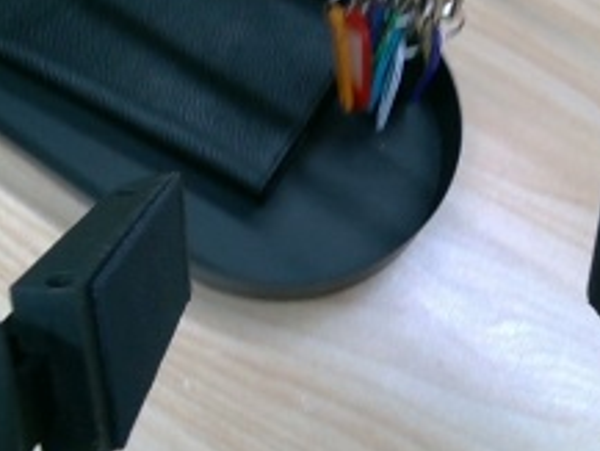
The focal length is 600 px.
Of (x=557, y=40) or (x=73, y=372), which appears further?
(x=557, y=40)

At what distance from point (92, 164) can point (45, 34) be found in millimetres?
65

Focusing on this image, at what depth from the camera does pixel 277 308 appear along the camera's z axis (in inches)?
9.91

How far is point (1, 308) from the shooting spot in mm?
244

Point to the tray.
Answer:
[366,247]

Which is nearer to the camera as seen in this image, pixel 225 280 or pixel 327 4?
pixel 225 280

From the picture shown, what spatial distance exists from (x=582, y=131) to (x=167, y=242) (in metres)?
0.261

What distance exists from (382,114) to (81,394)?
21.5cm

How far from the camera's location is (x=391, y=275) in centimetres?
26.0

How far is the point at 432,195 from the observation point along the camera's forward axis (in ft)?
0.883

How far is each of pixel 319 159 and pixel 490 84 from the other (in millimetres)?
100

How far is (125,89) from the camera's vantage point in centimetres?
26.6

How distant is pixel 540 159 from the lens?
0.933ft

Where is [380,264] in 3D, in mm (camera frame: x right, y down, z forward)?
(32, 15, 234)

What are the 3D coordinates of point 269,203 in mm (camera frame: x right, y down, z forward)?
(-13, -10, 264)

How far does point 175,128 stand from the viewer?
10.22 inches

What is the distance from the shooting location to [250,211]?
26.2cm
